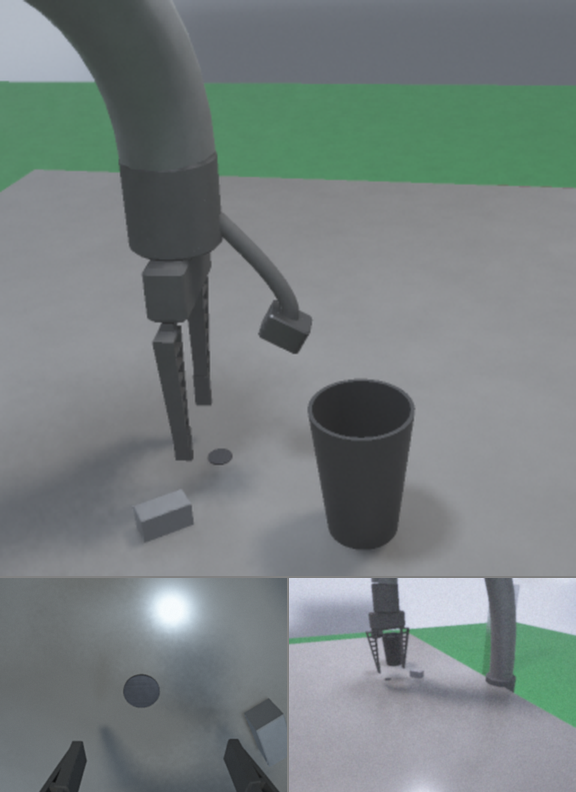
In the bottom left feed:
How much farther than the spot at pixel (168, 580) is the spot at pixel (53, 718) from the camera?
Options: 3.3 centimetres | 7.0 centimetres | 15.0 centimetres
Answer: 3.3 centimetres
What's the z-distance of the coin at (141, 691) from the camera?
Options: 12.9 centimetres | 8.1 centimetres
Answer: 12.9 centimetres
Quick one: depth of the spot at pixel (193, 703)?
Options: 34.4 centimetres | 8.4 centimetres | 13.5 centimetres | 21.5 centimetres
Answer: 13.5 centimetres
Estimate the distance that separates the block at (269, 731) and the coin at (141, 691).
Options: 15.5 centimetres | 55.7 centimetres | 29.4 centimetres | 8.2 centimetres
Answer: 8.2 centimetres
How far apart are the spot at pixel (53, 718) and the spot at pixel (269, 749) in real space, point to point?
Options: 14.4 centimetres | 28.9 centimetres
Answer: 14.4 centimetres
